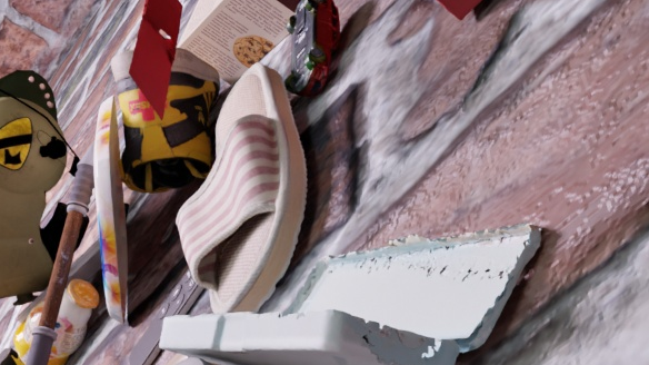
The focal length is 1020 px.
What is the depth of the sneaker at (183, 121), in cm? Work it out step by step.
Opposite edges: (178, 48), (178, 188)
Actual size parallel to the image plane ≈ 13.8 cm
Size in the image = 188 - 48 = 140 px
Depth = focal length · actual size / size in the image = 1020 · 13.8 / 140 = 100.5 cm
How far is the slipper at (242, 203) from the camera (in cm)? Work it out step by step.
Opposite edges: (283, 79), (199, 284)
Actual size parallel to the image plane ≈ 16.6 cm
Size in the image = √((283 - 199)² + (284 - 79)²) = 222 px
Depth = focal length · actual size / size in the image = 1020 · 16.6 / 222 = 76.3 cm
